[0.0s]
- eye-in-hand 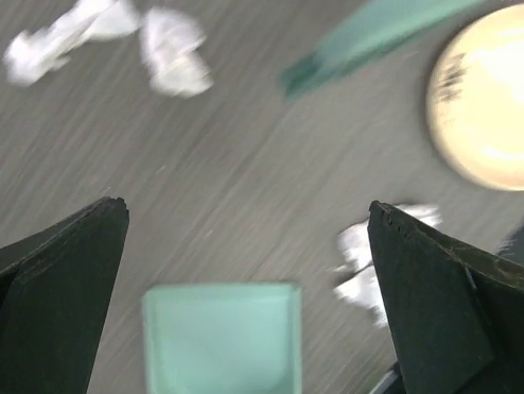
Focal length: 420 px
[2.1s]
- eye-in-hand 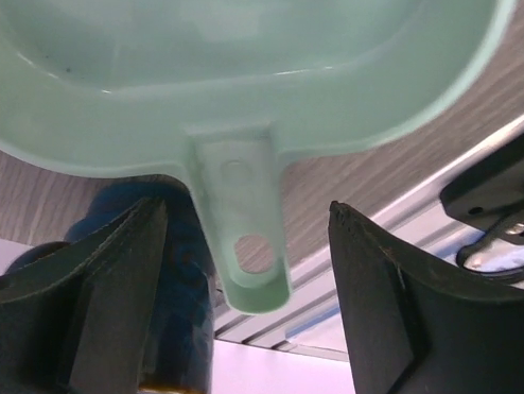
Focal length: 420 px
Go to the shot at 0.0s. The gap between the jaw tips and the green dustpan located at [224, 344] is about 30 centimetres.
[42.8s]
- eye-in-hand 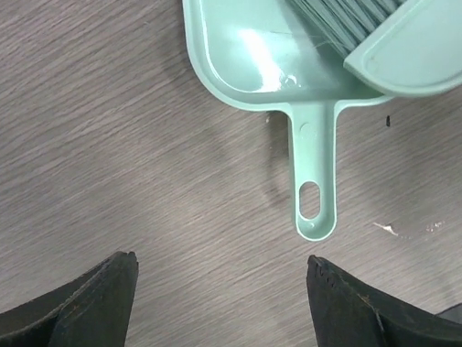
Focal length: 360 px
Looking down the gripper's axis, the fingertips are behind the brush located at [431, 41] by 10 centimetres.
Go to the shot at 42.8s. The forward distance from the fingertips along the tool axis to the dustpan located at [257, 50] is 14 centimetres.
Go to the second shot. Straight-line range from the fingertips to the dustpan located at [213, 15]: 7 centimetres.
